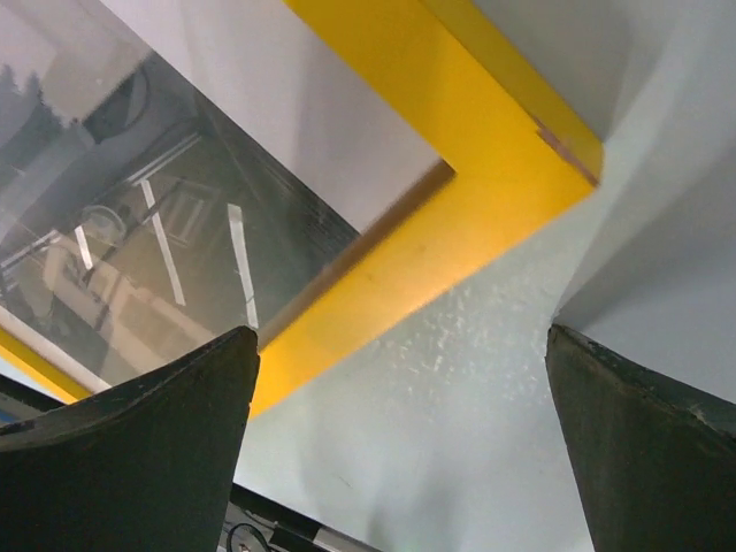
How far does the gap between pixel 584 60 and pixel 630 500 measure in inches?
3.46

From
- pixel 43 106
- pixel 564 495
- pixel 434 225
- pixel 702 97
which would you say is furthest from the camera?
pixel 564 495

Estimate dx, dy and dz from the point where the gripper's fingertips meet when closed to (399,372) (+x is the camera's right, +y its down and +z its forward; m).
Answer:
(0.002, 0.019, 0.041)

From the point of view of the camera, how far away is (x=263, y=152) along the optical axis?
14.3 centimetres

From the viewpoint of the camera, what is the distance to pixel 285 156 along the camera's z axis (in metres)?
0.141

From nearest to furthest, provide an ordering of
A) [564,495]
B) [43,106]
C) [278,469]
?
[43,106] < [564,495] < [278,469]

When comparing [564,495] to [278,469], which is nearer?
[564,495]

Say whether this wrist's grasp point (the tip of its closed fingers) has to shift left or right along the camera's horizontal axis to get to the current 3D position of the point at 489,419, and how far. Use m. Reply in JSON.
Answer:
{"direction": "right", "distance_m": 0.036}

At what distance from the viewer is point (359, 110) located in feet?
0.402

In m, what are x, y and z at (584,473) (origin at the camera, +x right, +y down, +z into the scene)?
(0.052, 0.048, 0.115)

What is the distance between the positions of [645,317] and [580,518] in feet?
0.396

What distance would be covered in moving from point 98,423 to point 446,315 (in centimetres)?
10.6

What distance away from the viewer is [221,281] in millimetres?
191

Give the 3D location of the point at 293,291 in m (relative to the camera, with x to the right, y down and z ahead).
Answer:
(-0.026, 0.005, 0.176)

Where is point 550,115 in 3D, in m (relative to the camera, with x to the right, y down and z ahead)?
(0.037, -0.032, 0.098)

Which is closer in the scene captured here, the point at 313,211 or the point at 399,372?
the point at 313,211

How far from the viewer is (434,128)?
10.4 cm

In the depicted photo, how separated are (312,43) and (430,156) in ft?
0.126

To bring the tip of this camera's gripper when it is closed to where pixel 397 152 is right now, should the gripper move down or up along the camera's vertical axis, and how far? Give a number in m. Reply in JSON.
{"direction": "up", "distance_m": 0.049}

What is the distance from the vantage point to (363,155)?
0.425 feet

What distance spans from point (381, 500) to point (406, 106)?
0.773 feet

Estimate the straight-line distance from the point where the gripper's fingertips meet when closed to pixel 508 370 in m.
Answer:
0.043

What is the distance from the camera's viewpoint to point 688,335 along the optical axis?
127 mm

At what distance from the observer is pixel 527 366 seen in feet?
0.523

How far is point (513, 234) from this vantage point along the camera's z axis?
0.112m

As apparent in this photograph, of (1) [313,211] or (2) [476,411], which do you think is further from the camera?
(2) [476,411]

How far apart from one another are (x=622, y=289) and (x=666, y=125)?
4.5 cm
